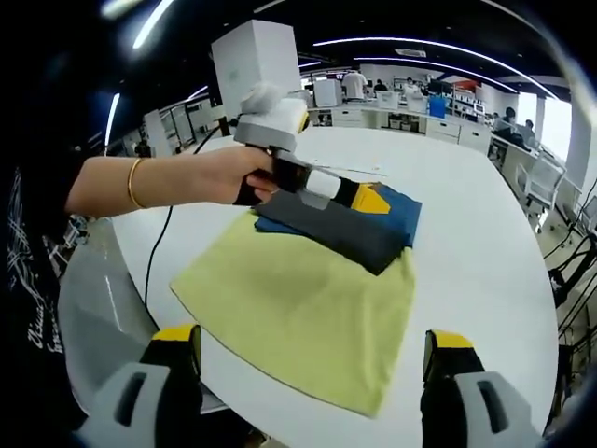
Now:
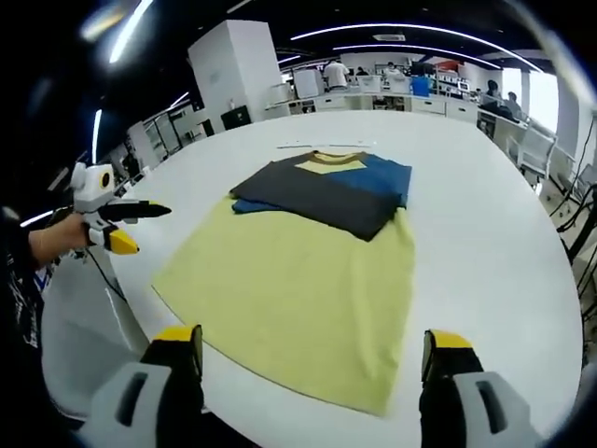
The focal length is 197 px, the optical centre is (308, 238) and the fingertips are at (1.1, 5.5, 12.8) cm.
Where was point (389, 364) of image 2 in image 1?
[384, 378]
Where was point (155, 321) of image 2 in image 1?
[171, 321]
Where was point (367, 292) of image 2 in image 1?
[371, 319]
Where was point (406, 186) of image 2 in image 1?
[415, 223]
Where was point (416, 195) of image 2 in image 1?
[422, 233]
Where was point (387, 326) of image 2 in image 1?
[385, 347]
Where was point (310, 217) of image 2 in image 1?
[327, 246]
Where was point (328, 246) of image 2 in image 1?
[341, 275]
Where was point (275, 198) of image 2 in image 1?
[296, 222]
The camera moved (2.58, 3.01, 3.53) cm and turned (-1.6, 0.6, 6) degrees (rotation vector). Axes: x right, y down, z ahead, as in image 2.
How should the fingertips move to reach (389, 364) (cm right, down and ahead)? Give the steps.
Match in image 1: (384, 378)
Lens distortion: too large to triangulate
Depth by eye ≈ 13.1 cm
Right of the camera ≈ 6.8 cm
Down from the camera ≈ 10.7 cm
From the fingertips = (right, down, depth) - fingertips = (6.8, 10.7, 13.1) - (1.1, 5.5, 12.8) = (5.7, 5.2, 0.3) cm
Between the fingers? no
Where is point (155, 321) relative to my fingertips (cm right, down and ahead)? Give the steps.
Match in image 1: (171, 321)
Lens distortion: too large to triangulate
Depth by eye ≈ 20.3 cm
Right of the camera ≈ -22.4 cm
Down from the camera ≈ 12.2 cm
From the fingertips = (right, down, depth) - fingertips = (-22.4, 12.2, 20.3) - (1.1, 5.5, 12.8) = (-23.5, 6.7, 7.5) cm
Between the fingers? no
